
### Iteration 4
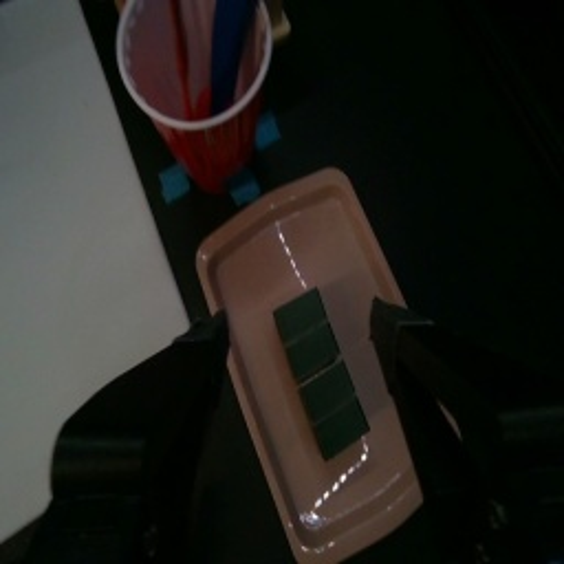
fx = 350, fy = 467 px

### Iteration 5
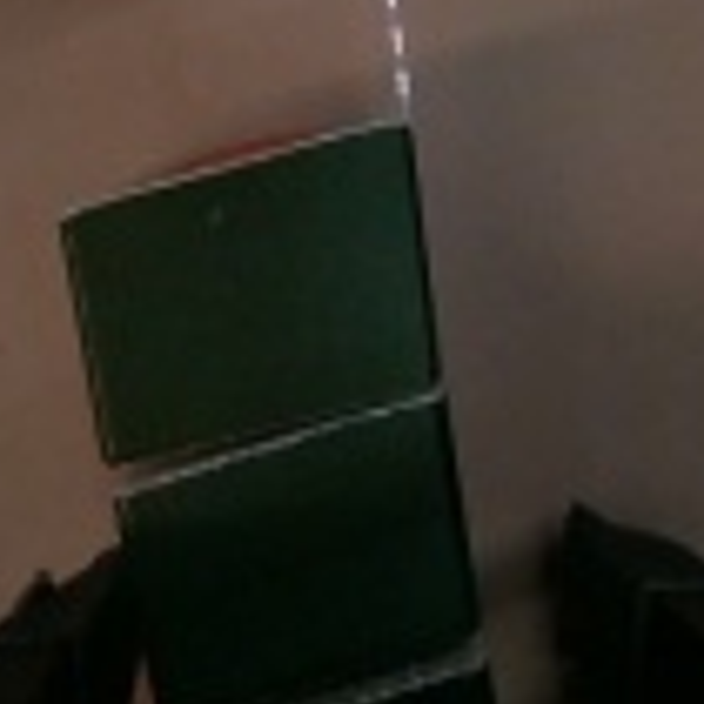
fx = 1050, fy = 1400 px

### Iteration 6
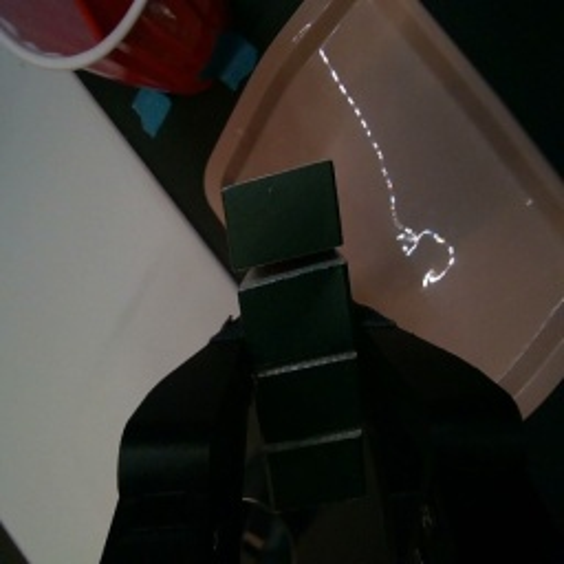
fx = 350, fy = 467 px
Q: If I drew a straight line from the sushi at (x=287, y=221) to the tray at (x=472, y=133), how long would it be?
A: It's about 164mm.
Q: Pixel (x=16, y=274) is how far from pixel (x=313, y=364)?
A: Roughly 318mm in a straight line.
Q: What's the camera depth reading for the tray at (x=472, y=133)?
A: Maybe 207mm.
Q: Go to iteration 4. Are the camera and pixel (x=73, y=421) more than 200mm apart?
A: no
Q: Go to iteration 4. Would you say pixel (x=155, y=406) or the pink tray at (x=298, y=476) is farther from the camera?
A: The pink tray at (x=298, y=476) is further away.
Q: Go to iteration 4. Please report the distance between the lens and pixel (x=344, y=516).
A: Approximately 263mm.
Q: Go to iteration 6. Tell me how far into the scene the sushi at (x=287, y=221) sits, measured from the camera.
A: I'd say 101mm.
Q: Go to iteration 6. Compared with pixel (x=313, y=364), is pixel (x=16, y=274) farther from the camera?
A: yes
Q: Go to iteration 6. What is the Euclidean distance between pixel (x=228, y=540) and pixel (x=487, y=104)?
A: Approximately 219mm.
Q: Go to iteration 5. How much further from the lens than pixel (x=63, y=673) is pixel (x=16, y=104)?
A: 33mm more distance.
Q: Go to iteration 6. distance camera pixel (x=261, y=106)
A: About 233mm.
